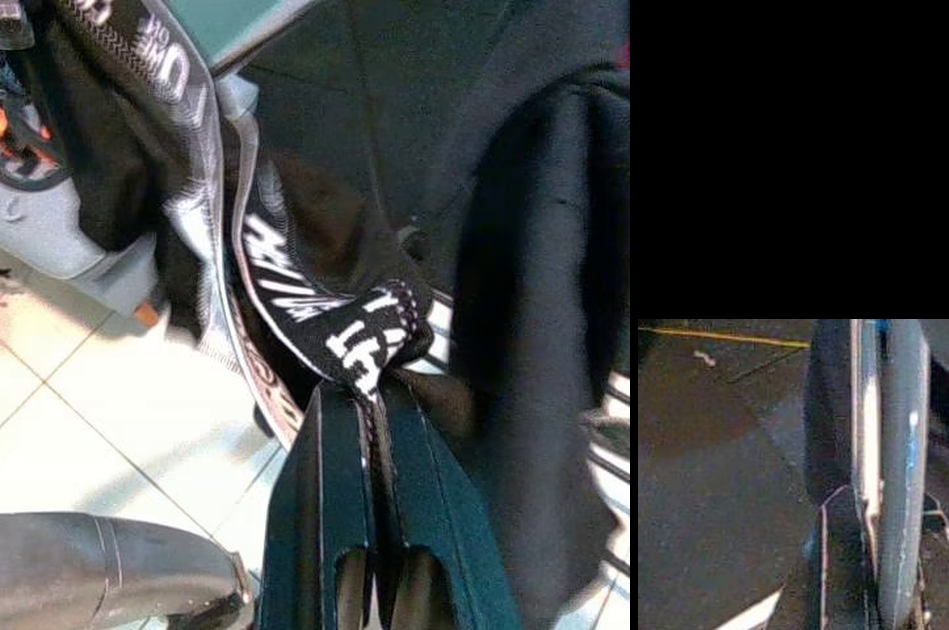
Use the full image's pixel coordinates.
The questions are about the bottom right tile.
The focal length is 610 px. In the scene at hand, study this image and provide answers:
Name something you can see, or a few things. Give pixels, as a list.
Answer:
- hanger [882,435]

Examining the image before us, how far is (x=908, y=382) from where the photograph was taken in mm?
64

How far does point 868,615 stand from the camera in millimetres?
74

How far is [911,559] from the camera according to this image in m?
0.072

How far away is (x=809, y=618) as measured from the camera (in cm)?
7.6

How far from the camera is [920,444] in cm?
6.7

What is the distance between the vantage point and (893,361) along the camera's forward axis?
2.54 inches

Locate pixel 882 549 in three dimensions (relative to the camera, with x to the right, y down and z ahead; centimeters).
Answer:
(1.1, 0.9, 7.3)

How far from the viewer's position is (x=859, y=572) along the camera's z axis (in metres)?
0.079

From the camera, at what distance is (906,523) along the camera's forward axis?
7.1 cm

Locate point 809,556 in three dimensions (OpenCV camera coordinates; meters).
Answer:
(0.002, 0.011, 0.084)
